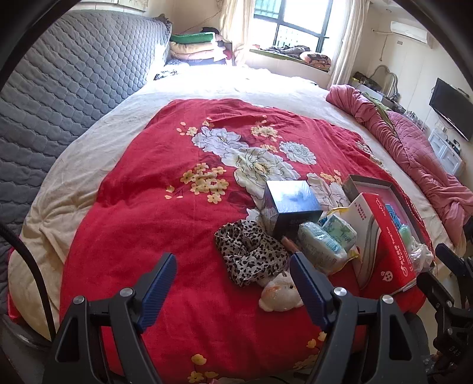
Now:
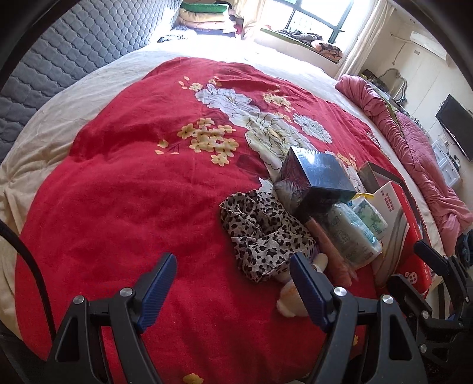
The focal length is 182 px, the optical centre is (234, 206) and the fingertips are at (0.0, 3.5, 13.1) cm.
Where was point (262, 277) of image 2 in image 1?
[244, 282]
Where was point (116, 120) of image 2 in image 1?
[131, 172]
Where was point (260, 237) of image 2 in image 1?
[245, 254]
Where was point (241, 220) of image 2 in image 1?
[229, 244]
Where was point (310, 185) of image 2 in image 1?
[278, 212]
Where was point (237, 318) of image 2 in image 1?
[229, 313]
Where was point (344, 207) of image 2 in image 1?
[310, 225]
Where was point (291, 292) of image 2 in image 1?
[266, 293]
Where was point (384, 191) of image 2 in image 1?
[357, 203]
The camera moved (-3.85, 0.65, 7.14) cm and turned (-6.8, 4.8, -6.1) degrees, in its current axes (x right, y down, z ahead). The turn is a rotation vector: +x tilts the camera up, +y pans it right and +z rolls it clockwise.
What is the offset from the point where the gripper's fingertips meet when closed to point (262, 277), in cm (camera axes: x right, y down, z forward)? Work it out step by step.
Same point in image 1: (244, 282)
Lens distortion: small
Without the rotation = (244, 282) rotated by (6.8, -4.8, 6.1) degrees = (222, 258)
Parallax in x = 222 - 262 = -40 px
Pixels from centre = 222 - 234 = -12 px
Depth = (focal length * move right - pixels from centre * move ahead) / parallax = (182 * (-3.85) - (-12) * 7.14) / (-40) = (-700.7 - (-85.68)) / (-40) = -615.02 / (-40) = 15.4 cm
Right of the camera: about 2.5 cm
Down from the camera: about 6.3 cm
Offset = (right, down, depth) - fingertips = (2.5, 6.3, 15.4) - (0.0, 3.5, 13.1) = (2.5, 2.8, 2.3) cm
Between the fingers? no
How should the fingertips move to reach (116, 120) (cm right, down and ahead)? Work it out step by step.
Same point in image 1: (131, 172)
Lens distortion: too large to triangulate
Depth by eye: about 21.2 cm
Right of the camera: about -18.0 cm
Down from the camera: about -13.1 cm
Offset = (right, down, depth) - fingertips = (-18.0, -13.1, 21.2) - (0.0, 3.5, 13.1) = (-18.0, -16.6, 8.1) cm
Between the fingers? no
